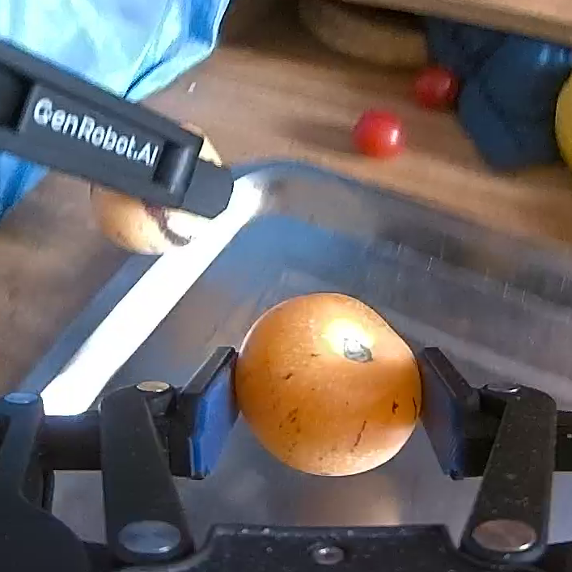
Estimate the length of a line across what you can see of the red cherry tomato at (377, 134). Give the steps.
Real size ≈ 2.4 cm
Edges: (353, 134), (402, 134)
Size in the image = 402 - 353 = 49 px
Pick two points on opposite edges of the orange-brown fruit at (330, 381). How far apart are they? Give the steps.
Real size ≈ 3.8 cm
Edges: (265, 447), (388, 325)
Size in the image = √((388 - 265)² + (447 - 325)²) = 173 px
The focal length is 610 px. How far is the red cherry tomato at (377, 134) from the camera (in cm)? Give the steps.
Distance from the camera = focal length · real size / size in the image = 610 · 2.4 / 49 = 29.9 cm
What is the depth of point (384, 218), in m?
0.259
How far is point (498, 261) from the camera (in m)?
0.239
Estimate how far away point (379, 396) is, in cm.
12.1
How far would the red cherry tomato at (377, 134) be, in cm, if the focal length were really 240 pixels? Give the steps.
Distance from the camera = focal length · real size / size in the image = 240 · 2.4 / 49 = 11.8 cm
